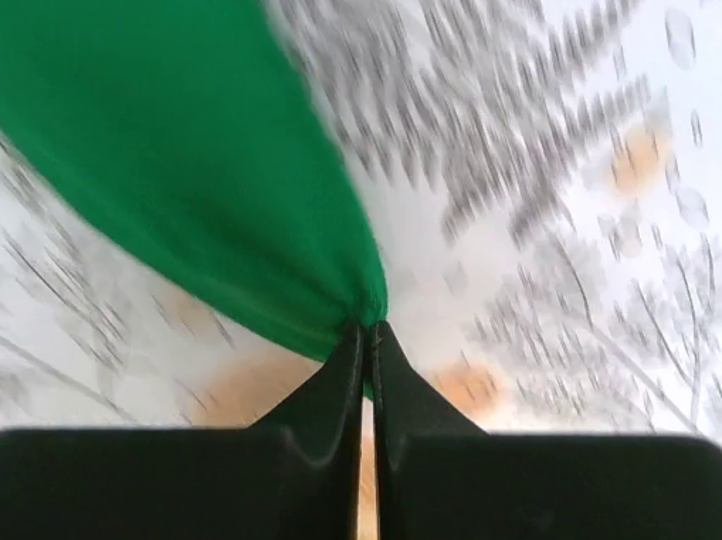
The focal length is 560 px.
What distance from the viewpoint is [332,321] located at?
0.475 feet

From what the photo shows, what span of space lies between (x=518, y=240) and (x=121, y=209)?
0.323 feet

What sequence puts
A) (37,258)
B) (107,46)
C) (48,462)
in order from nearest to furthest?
(48,462) < (107,46) < (37,258)

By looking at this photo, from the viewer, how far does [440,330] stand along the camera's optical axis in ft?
0.512

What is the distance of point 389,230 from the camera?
5.56 inches

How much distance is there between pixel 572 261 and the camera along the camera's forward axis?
0.495 feet

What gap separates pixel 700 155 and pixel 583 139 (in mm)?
33

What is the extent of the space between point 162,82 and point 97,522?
10.5 centimetres

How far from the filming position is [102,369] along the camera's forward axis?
0.150 meters

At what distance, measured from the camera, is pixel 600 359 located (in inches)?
6.57

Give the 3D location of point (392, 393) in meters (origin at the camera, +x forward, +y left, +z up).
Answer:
(0.094, -0.005, -0.021)

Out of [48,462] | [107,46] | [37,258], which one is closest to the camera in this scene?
[48,462]

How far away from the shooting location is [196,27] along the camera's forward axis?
0.113m

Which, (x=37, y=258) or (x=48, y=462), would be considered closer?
(x=48, y=462)

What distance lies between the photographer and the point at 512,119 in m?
0.132

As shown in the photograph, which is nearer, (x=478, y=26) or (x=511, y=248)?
(x=478, y=26)

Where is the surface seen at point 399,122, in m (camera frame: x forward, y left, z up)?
(0.129, -0.009, 0.034)

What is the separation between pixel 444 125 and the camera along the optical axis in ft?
0.429

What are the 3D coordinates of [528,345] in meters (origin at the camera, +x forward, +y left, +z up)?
(0.161, -0.049, -0.022)

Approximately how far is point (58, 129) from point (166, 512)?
4.44 inches

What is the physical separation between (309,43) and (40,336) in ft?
0.328

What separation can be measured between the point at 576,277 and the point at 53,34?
0.138m

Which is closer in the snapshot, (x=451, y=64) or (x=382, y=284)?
(x=451, y=64)
